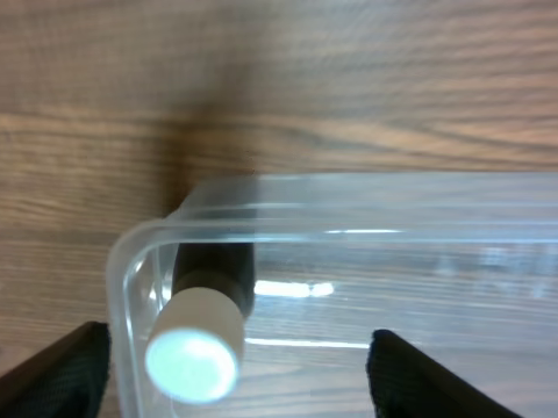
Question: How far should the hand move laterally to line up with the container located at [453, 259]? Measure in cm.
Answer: right: 12.7cm

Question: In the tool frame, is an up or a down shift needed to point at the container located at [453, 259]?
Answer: down

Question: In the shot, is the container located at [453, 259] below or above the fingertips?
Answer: above

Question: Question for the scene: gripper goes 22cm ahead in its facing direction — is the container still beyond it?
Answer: no

